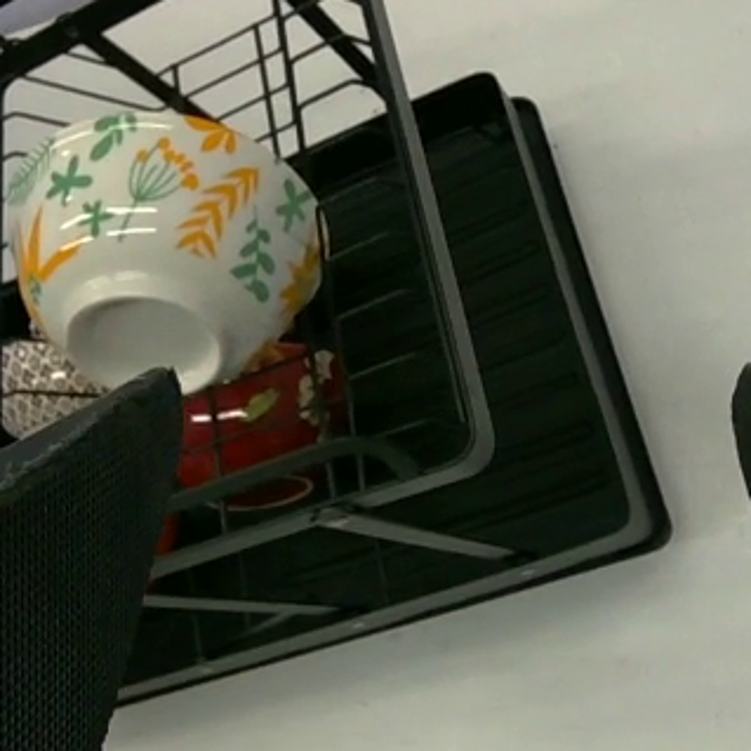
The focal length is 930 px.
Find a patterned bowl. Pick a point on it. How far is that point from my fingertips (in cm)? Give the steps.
Where the fingertips would meet: at (457, 368), depth ≈ 14.9 cm
Patterned bowl: at (168, 241), depth ≈ 29.9 cm
Ahead = object depth − fingertip depth = 29.9 − 14.9 = 15.0 cm
Right of the fingertips ≈ -9.5 cm
Down from the fingertips ≈ -2.3 cm
Straight-line distance = √(ahead² + right² + down²) = √(15.0² + (-9.5)² + (-2.3)²) = 17.9 cm
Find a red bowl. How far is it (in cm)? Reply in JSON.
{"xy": [250, 420], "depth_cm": 48.2}
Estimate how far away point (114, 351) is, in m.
0.32
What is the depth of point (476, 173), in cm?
61.8
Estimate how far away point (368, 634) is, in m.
0.56
